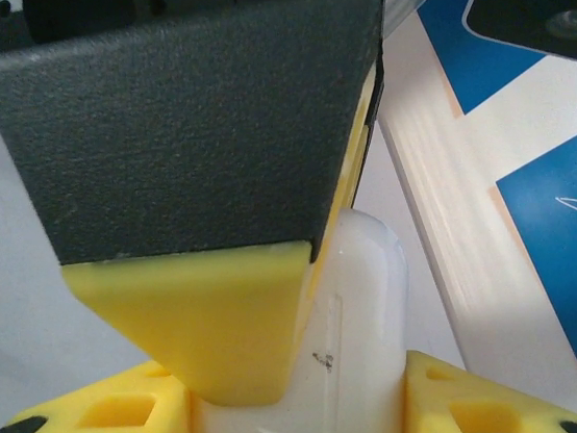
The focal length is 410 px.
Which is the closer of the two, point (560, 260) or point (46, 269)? point (46, 269)
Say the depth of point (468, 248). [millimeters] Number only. 607
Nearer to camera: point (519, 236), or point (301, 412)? point (301, 412)
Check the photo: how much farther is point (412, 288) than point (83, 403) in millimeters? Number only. 505
